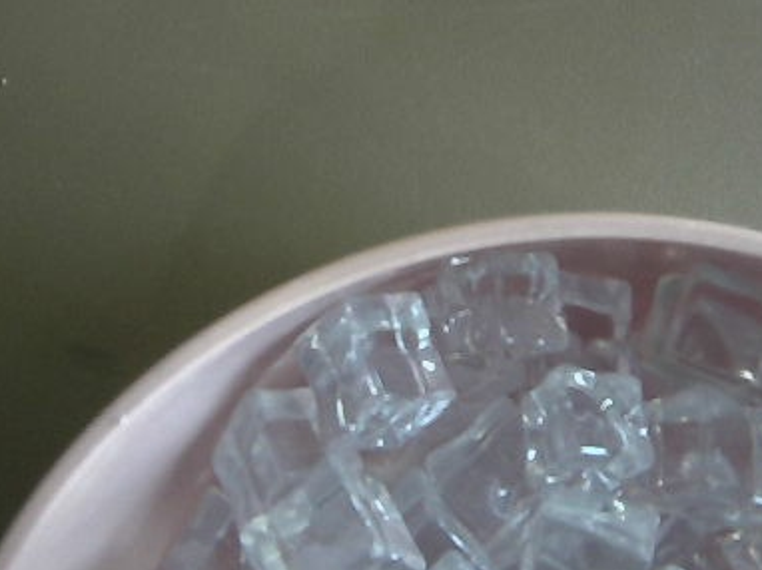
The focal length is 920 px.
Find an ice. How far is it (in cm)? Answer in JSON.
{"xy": [372, 363], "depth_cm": 17.6}
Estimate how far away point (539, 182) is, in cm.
23.1
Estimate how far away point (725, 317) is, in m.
0.172
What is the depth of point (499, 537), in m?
0.177
